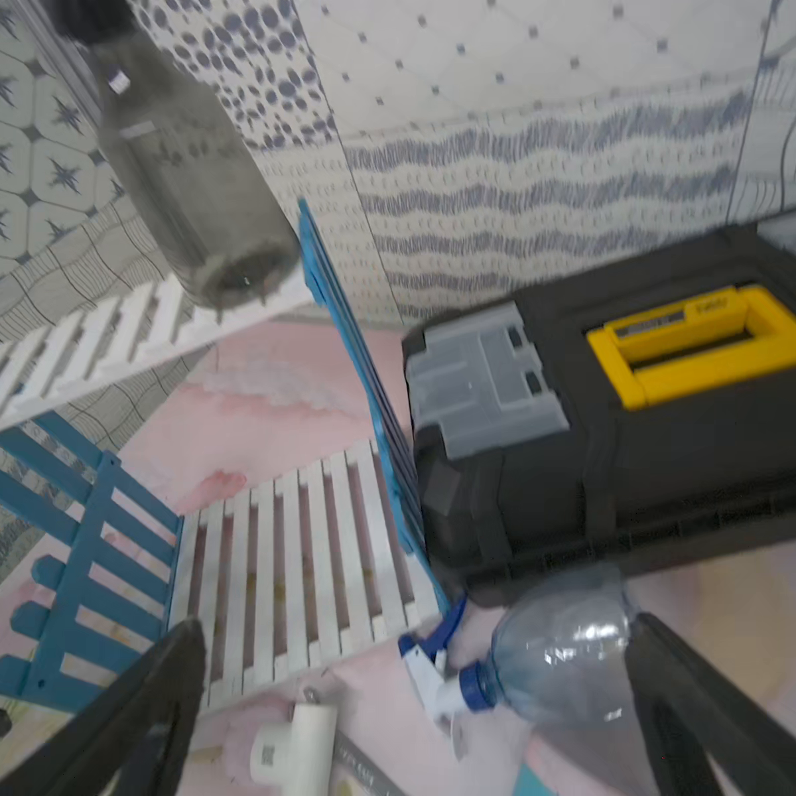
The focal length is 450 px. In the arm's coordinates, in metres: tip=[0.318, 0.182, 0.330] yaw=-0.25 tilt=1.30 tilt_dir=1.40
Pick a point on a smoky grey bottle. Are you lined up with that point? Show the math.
Smoky grey bottle: at (192, 187)
Where the gripper would land if lowered vertically: (498, 770)
Error right in the image ≈ -0.118 m
Error up in the image ≈ 0.220 m
Image right, in the arm's axes = (cos(yaw), sin(yaw)) = (cos(-0.25), sin(-0.25)) = (0.969, -0.247)
Image up, in the arm's axes = (-sin(yaw), cos(yaw)) = (0.247, 0.969)
Move = error right * image right + error up * image up = -0.118 * (0.969, -0.247) + 0.220 * (0.247, 0.969) = (-0.060, 0.242) m
New position = tip + move = (0.318, 0.182) + (-0.060, 0.242) = (0.258, 0.424) m
Distance to move = sqrt((-0.060)^2 + 0.242^2) = 0.249 m
Lined up (within 0.02 m)? 0.249 >= 0.02, so no
